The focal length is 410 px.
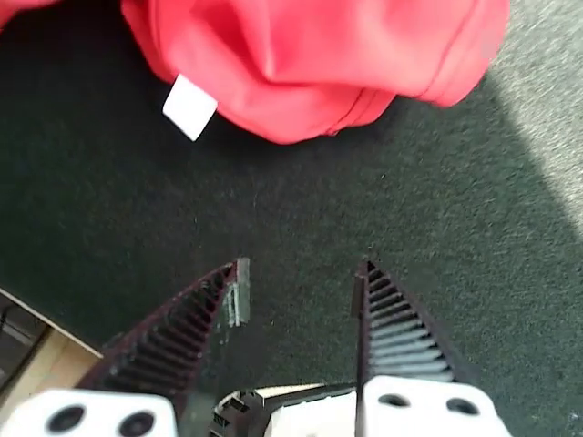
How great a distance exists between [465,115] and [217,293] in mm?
134

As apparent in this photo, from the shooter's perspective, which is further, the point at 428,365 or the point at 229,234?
the point at 229,234

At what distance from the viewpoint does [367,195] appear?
0.19 m

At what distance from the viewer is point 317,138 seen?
0.19 m

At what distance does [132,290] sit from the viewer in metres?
0.22

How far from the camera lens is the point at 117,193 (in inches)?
7.84

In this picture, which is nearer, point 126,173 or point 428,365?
point 428,365

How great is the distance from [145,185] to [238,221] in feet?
0.15

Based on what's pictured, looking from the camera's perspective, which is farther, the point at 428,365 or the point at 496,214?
the point at 496,214

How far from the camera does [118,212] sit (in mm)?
203

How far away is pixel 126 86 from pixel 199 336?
0.421ft

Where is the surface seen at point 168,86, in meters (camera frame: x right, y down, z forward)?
(-0.050, -0.055, 0.182)

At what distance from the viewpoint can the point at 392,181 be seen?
19.2 cm

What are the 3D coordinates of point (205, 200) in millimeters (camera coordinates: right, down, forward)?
(-37, -6, 199)

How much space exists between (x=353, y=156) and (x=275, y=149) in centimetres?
3.6

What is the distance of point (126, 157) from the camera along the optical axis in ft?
0.63

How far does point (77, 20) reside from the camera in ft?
0.57

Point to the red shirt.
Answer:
(310, 55)
